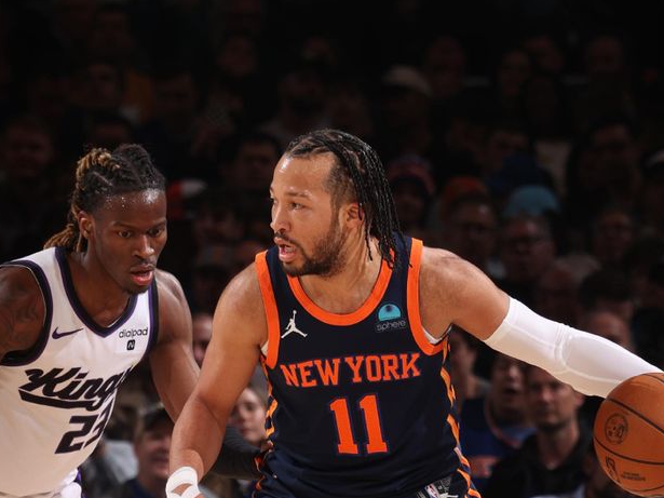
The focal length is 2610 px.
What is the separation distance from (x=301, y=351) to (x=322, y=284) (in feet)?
0.79

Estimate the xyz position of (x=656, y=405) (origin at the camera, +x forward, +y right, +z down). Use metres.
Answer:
(6.61, 0.82, 0.40)

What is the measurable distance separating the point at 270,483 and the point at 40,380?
897 millimetres

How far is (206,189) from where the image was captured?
14455mm

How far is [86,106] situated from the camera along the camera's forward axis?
16552 millimetres

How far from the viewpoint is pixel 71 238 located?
25.7 ft

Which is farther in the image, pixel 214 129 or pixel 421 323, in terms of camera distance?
pixel 214 129

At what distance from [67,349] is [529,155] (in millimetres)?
8510

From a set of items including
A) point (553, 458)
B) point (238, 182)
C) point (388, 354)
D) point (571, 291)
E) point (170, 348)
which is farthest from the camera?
point (238, 182)

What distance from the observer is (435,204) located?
1492cm

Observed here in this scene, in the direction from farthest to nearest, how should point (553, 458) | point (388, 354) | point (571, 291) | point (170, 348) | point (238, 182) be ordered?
point (238, 182), point (571, 291), point (553, 458), point (170, 348), point (388, 354)

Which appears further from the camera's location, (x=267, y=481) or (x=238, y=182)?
(x=238, y=182)

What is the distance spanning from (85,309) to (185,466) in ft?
3.90

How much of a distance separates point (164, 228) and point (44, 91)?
30.6 ft

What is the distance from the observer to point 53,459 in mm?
7612

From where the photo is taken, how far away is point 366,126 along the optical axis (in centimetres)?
1626

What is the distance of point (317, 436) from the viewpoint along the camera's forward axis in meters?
6.66

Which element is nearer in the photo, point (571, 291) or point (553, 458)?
point (553, 458)

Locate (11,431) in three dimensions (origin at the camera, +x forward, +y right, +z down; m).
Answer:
(7.50, -0.92, 0.52)

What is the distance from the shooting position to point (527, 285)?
44.0 feet

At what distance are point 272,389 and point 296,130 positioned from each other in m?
9.37

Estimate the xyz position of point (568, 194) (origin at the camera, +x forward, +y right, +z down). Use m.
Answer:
(15.20, 1.38, -0.31)

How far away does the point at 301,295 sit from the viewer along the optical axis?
6.73 metres
